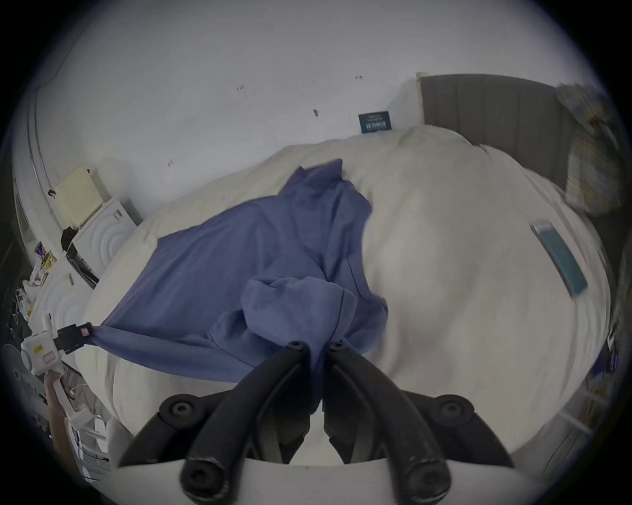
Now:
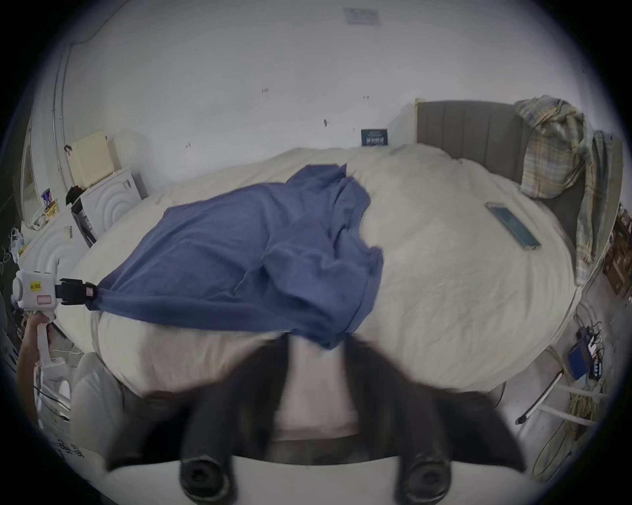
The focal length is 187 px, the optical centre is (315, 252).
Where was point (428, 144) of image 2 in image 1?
[439, 126]
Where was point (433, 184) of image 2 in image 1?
[466, 199]
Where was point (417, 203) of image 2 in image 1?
[453, 243]
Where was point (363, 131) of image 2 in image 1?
[361, 116]
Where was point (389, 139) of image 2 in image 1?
[392, 122]
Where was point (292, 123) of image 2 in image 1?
[278, 119]
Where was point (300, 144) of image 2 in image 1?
[291, 141]
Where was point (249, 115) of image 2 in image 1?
[228, 118]
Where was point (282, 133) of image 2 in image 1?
[268, 132]
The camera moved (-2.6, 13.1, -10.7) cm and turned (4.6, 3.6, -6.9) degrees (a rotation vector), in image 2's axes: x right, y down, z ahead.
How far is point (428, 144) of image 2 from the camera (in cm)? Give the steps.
In image 1: (439, 126)
Lens distortion: too large to triangulate
Depth by eye ≈ 80.4 cm
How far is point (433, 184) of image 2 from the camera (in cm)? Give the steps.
In image 1: (466, 199)
Lens distortion: too large to triangulate
Depth by eye ≈ 40.6 cm
